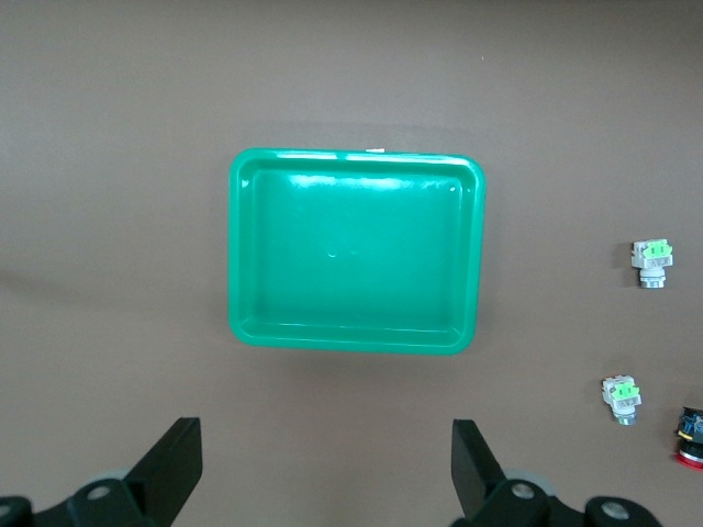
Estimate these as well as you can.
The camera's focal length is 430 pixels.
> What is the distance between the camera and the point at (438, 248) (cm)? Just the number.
58.3
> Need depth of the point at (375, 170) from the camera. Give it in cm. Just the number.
57.0
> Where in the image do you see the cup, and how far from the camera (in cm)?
no cup visible
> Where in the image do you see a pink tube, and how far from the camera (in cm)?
not visible
